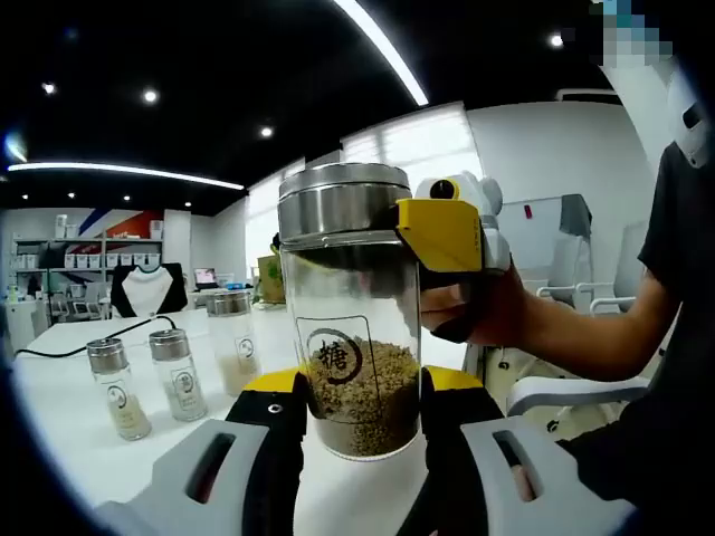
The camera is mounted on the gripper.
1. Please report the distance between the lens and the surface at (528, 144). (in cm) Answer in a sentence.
The depth of the surface at (528, 144) is 171.8 centimetres.
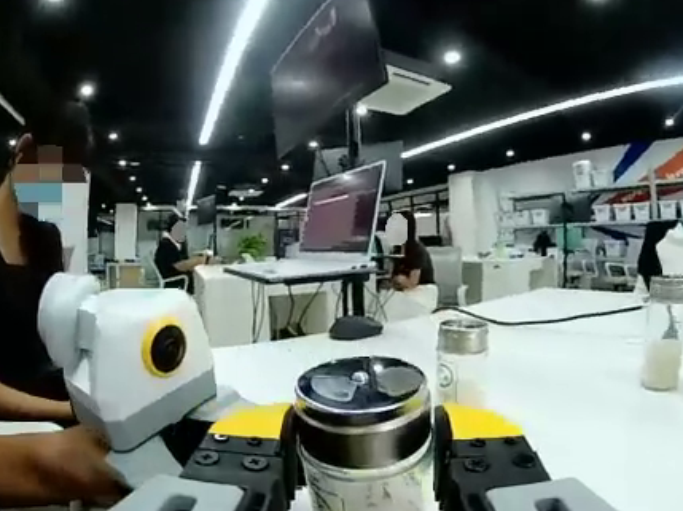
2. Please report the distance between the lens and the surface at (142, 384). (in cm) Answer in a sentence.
The depth of the surface at (142, 384) is 11.7 centimetres.
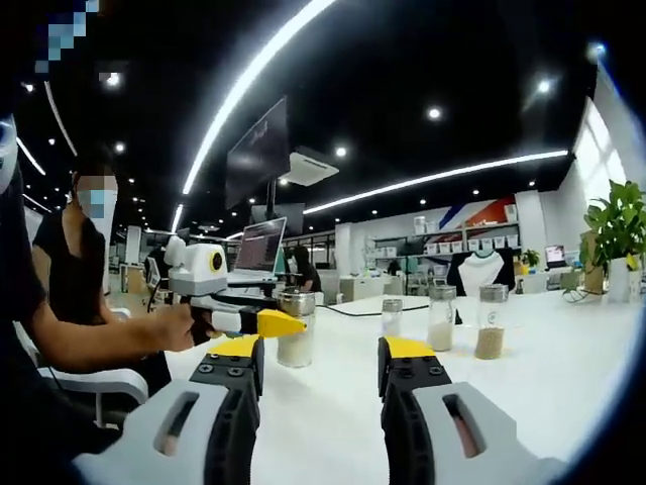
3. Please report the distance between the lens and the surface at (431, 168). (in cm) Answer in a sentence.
The depth of the surface at (431, 168) is 370.8 centimetres.
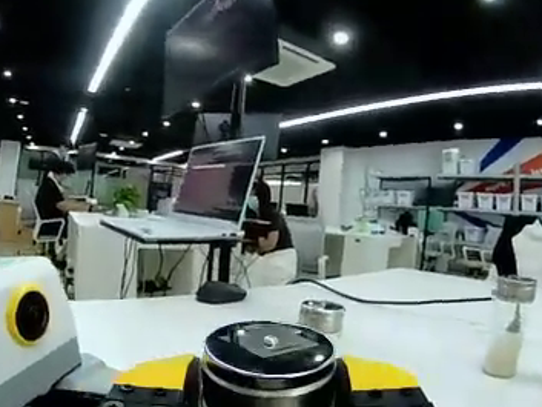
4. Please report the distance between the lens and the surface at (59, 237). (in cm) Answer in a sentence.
The depth of the surface at (59, 237) is 282.9 centimetres.
